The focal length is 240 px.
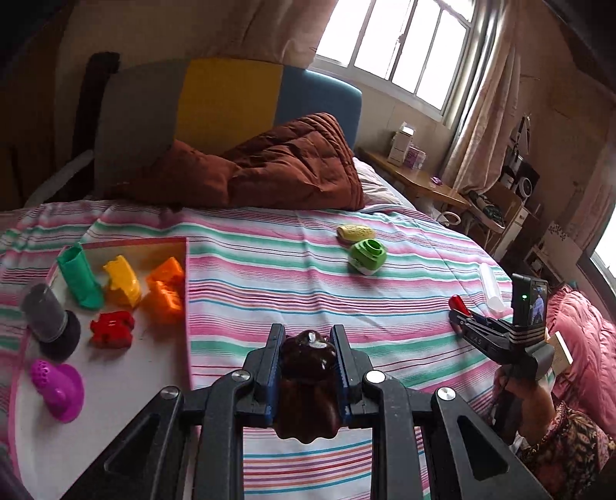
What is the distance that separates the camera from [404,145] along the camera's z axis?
3.238 ft

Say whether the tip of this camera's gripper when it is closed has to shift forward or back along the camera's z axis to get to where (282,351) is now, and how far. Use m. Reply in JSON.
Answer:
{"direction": "back", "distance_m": 0.036}

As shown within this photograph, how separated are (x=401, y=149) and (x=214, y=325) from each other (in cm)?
117.7

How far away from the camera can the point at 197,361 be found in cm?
18.0

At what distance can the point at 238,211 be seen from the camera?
383 mm

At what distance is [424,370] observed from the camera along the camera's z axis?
237mm

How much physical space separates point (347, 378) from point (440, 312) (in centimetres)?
32.6

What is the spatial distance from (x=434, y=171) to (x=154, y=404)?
1878mm

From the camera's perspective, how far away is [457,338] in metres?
0.29

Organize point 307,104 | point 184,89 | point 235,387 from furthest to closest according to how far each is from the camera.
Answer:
point 307,104
point 184,89
point 235,387

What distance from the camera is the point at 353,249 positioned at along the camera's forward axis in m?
0.34

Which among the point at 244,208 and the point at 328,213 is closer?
the point at 244,208

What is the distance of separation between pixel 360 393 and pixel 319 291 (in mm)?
220

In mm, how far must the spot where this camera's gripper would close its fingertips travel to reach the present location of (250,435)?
103

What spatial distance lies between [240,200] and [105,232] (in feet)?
0.76

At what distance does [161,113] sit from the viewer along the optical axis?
61.1 centimetres

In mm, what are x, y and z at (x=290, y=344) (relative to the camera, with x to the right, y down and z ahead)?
(-6, 32, 96)

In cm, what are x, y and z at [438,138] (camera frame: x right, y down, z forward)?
(94.6, -93.1, 130.2)

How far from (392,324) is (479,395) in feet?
0.55

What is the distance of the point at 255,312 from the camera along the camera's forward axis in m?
0.24

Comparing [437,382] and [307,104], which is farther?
[307,104]

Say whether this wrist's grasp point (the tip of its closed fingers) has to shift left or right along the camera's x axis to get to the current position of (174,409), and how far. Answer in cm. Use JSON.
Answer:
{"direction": "left", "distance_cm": 4.0}

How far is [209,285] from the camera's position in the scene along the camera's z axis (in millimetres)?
245

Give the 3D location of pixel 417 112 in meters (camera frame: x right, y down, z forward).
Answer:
(0.724, -1.018, 1.160)

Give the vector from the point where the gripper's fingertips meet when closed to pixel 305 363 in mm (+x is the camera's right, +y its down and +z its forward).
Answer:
(0, 2, -42)

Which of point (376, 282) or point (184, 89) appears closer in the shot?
point (376, 282)

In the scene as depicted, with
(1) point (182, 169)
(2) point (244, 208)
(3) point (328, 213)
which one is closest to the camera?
(1) point (182, 169)
